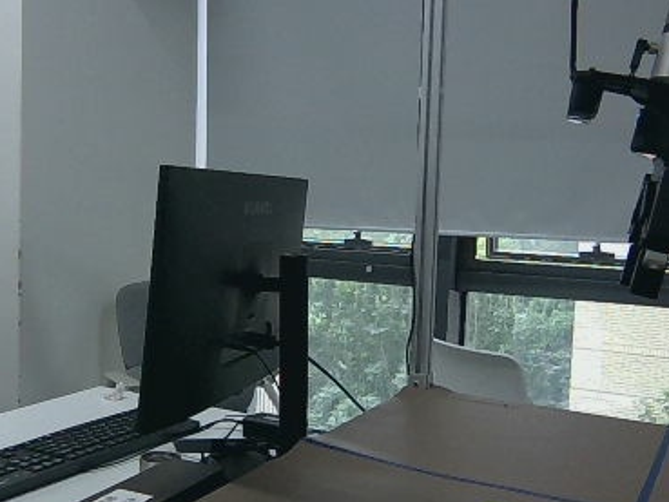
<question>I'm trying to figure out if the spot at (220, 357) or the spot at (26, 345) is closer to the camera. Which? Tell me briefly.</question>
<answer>The closer one is the spot at (220, 357).</answer>
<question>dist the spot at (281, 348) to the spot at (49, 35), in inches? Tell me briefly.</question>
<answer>I'd say 43.0 inches.</answer>
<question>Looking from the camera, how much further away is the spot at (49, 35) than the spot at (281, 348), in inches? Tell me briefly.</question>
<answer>About 28.0 inches.</answer>
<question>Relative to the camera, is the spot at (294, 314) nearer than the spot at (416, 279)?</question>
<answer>Yes</answer>
